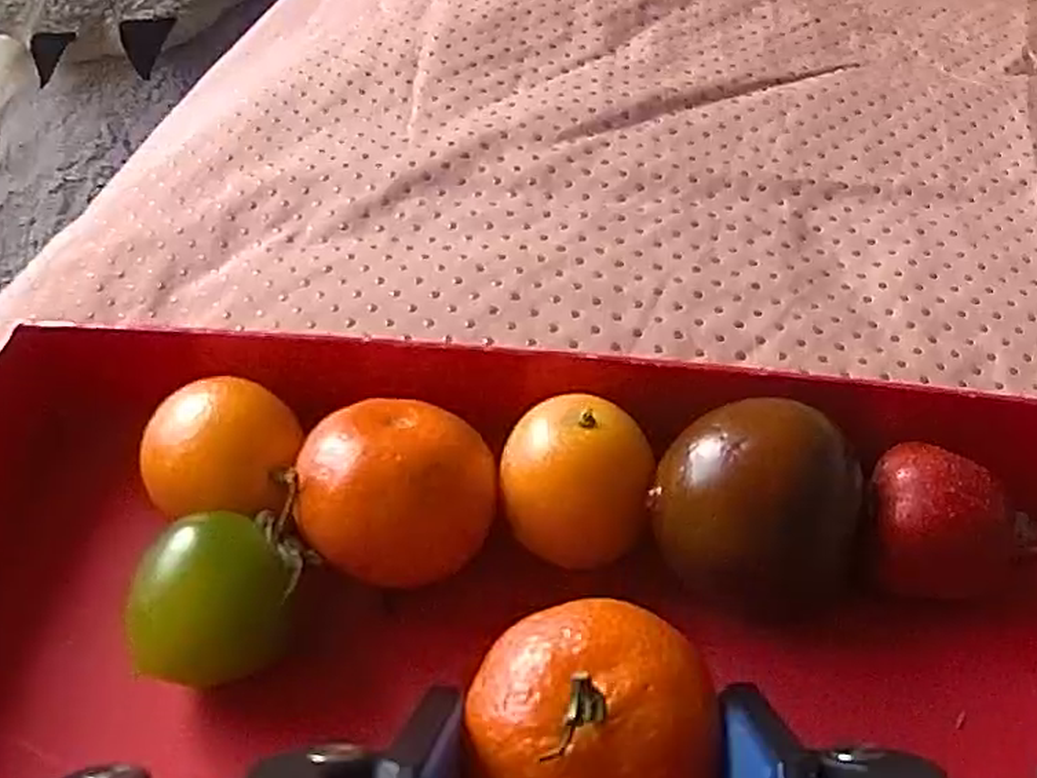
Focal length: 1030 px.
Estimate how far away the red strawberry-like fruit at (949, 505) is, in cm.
19.9
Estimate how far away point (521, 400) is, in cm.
20.3
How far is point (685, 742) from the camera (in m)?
0.136
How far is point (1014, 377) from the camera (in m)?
0.239
